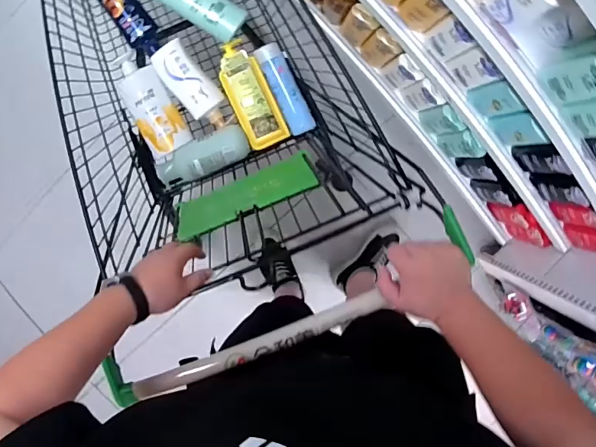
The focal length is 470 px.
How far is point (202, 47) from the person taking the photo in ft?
3.247

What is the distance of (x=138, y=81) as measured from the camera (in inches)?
37.58

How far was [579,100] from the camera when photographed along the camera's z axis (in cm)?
66.3

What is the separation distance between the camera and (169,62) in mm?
948

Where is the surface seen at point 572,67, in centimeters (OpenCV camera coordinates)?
(45.1, -24.8, 64.1)

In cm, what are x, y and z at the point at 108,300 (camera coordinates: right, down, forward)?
(-21.9, 9.1, 50.9)

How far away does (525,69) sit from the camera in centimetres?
73.9

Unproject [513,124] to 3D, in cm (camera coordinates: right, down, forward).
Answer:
(48.8, -21.7, 96.3)

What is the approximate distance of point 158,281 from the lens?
565 millimetres

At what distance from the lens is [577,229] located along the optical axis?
1046 millimetres

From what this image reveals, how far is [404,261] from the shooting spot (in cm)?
56.4

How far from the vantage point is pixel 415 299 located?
1.815ft
